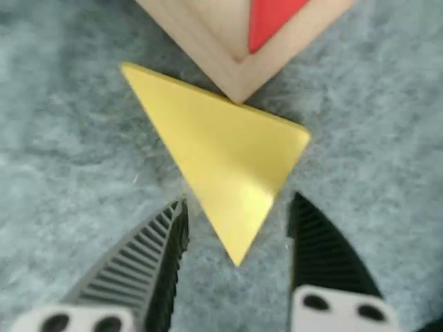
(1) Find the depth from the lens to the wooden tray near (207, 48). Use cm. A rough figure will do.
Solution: 10 cm
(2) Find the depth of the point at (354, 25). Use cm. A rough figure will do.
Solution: 10 cm
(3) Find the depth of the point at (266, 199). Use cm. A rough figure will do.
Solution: 12 cm
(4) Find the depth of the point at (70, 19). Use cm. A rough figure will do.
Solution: 10 cm
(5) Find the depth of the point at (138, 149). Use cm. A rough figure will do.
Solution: 12 cm
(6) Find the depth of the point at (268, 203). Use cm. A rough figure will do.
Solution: 12 cm
